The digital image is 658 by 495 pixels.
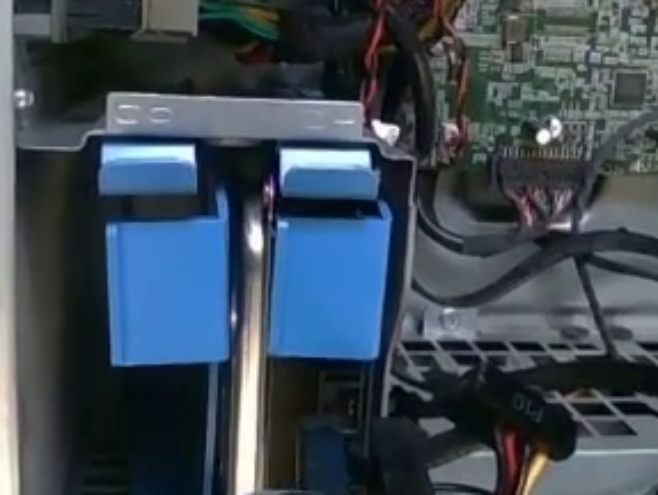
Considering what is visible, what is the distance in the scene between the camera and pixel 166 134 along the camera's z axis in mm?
153

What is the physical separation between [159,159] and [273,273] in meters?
0.029

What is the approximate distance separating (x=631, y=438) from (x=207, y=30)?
160mm

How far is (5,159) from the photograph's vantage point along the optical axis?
0.454 ft

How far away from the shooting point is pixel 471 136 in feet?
0.998

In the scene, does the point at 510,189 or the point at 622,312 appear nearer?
the point at 510,189

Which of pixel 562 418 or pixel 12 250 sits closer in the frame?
pixel 12 250

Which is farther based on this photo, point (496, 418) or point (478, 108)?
point (478, 108)

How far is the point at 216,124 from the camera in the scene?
0.154m

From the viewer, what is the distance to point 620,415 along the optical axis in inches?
10.68

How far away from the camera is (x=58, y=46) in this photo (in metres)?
0.168

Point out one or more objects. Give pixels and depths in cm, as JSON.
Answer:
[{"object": "disk", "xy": [294, 425], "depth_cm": 17.7}]

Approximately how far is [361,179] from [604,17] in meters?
0.179

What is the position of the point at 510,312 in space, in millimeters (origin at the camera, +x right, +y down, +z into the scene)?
(66, 24, 336)

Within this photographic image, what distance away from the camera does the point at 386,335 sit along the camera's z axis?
6.80 inches

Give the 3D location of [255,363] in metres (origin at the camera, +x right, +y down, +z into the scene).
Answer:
(-0.014, 0.022, 0.173)

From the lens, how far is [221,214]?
160mm
